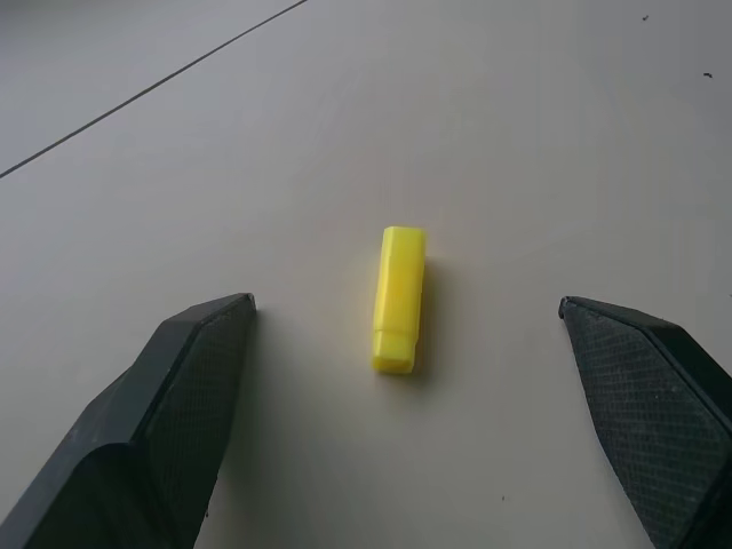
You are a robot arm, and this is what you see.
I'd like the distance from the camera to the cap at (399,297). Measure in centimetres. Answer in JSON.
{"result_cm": 9.4}
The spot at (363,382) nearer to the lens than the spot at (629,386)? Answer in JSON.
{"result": false}
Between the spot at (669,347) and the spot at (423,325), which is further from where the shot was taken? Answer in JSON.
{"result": "spot at (423,325)"}
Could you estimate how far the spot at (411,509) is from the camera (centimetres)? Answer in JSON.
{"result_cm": 8.4}
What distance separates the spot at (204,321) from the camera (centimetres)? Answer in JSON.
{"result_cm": 7.5}
